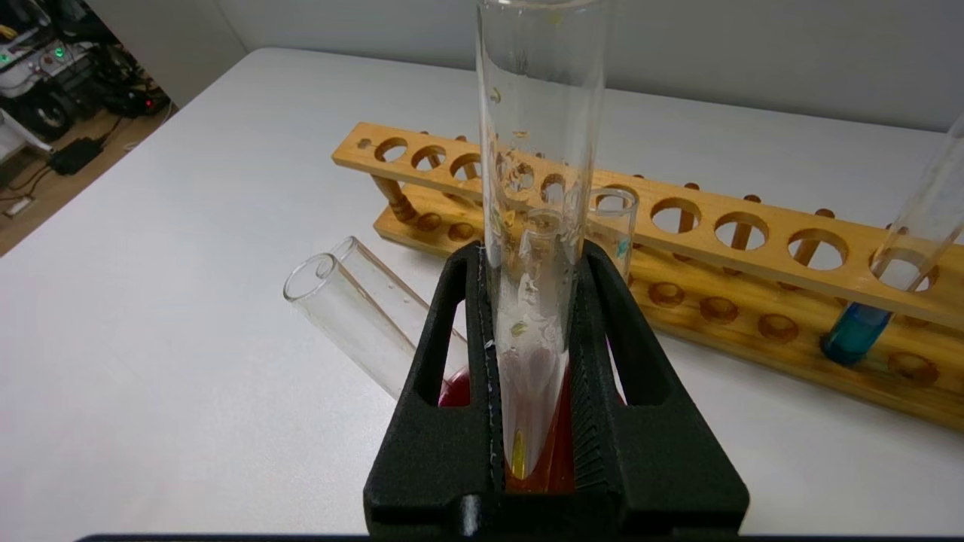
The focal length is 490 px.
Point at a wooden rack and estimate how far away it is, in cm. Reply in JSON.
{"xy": [741, 299], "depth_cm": 27.7}
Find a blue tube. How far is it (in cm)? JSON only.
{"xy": [848, 341], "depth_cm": 23.3}
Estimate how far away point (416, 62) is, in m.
0.544
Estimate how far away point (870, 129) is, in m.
0.345
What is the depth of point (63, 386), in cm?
36.8
